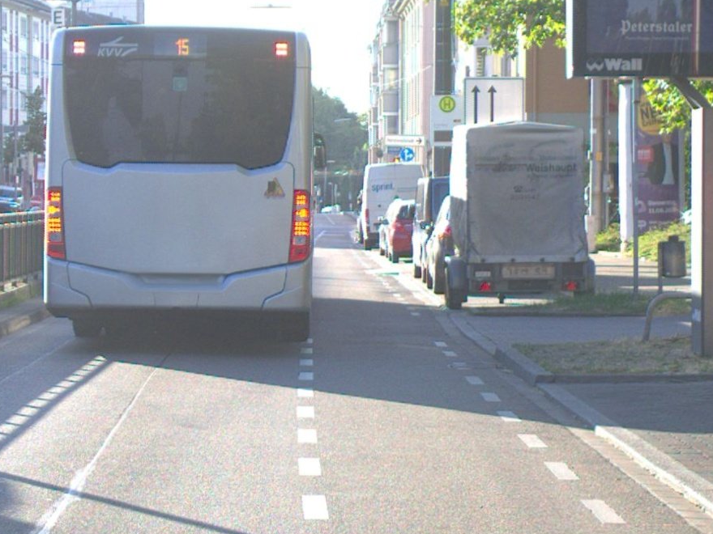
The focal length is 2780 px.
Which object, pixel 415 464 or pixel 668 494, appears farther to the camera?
pixel 415 464

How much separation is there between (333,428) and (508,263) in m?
19.2

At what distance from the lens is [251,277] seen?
2537 centimetres

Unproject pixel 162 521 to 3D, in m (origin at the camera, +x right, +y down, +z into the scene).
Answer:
(-0.91, 1.19, 13.00)

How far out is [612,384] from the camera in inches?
882

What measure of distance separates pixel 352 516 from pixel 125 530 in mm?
1259

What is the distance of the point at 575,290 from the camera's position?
37.5m

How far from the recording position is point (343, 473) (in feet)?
50.3

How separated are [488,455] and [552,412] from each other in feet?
12.2

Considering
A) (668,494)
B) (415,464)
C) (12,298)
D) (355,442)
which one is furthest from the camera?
(12,298)

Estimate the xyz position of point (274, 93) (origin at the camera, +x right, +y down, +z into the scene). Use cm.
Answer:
(-76, -159, 2551)

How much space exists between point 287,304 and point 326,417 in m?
6.14

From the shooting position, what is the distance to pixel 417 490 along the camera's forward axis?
1457 centimetres

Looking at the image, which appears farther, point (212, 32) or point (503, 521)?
point (212, 32)

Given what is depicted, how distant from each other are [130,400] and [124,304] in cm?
547

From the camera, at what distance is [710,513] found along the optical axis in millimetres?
13725

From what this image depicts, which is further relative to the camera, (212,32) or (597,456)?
(212,32)

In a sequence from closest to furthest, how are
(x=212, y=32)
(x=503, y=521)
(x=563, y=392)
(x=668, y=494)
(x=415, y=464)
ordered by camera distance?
1. (x=503, y=521)
2. (x=668, y=494)
3. (x=415, y=464)
4. (x=563, y=392)
5. (x=212, y=32)

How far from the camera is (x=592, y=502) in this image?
14125 millimetres

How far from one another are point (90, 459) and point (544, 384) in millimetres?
8068

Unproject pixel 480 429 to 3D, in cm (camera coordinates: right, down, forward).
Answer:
(82, 107, 1853)

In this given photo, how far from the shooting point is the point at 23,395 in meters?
20.7

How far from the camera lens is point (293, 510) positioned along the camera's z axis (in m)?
13.5
